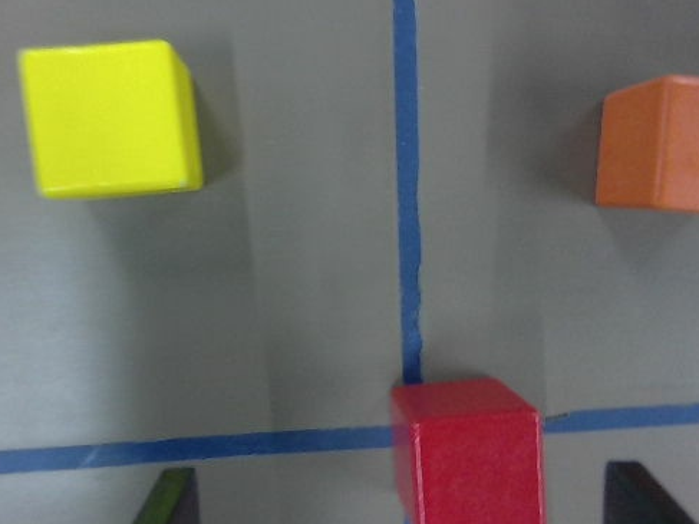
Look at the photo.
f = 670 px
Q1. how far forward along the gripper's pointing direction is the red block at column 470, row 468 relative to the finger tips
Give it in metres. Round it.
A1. 0.08 metres

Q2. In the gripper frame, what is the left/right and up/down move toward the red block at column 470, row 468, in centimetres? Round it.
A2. right by 3 centimetres / down by 3 centimetres

